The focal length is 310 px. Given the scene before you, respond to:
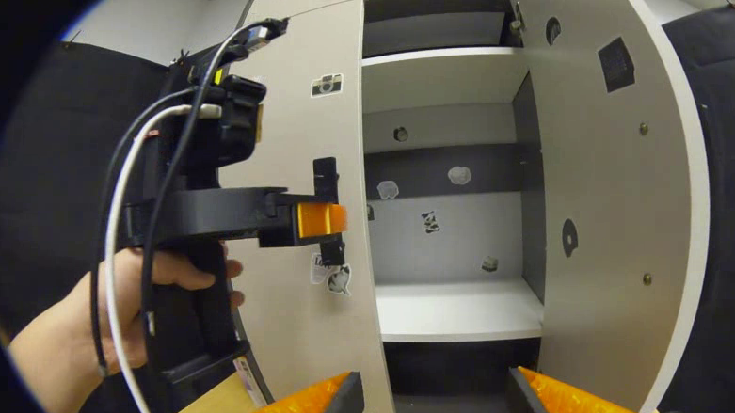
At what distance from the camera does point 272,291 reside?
41.6 centimetres

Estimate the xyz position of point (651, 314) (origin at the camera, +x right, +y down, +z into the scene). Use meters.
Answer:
(0.152, 0.064, 0.098)

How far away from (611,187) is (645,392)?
0.16m

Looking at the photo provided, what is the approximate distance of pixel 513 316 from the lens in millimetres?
377

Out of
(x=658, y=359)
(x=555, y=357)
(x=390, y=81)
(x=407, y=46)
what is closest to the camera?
(x=658, y=359)

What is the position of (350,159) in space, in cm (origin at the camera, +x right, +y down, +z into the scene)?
(-2.3, -6.8, 38.1)

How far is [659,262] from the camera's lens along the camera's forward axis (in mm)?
98

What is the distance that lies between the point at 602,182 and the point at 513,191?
43.5 centimetres

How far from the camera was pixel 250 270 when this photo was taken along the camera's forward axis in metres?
0.42

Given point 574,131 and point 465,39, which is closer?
point 574,131

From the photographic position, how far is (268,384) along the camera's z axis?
452 millimetres

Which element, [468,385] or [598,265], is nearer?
[598,265]

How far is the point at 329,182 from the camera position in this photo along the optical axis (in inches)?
13.91

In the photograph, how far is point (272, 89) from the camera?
410 mm

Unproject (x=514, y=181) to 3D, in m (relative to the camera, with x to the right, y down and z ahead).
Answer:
(0.307, -0.068, 0.582)

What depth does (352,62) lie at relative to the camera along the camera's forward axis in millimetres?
381

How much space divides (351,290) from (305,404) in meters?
0.29

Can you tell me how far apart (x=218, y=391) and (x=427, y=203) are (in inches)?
32.82

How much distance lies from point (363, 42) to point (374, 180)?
37.6 centimetres

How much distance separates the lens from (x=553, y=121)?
267 mm

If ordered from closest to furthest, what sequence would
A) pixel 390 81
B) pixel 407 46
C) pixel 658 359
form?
pixel 658 359 → pixel 390 81 → pixel 407 46

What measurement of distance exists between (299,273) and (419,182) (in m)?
0.36
